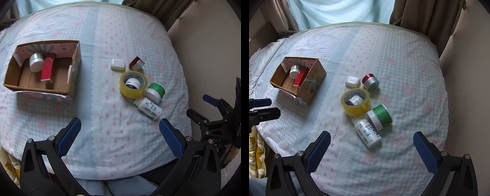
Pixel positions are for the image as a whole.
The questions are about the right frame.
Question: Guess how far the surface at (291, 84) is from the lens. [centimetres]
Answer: 41.2cm.

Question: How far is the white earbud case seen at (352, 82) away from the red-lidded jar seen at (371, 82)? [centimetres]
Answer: 8.1cm.

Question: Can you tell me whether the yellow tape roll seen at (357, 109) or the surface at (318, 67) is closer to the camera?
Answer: The yellow tape roll seen at (357, 109).

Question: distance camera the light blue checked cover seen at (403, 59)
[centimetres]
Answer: 42.8cm.

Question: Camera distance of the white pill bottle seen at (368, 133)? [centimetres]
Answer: 26.2cm.

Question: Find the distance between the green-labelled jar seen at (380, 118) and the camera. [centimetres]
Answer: 26.7cm.

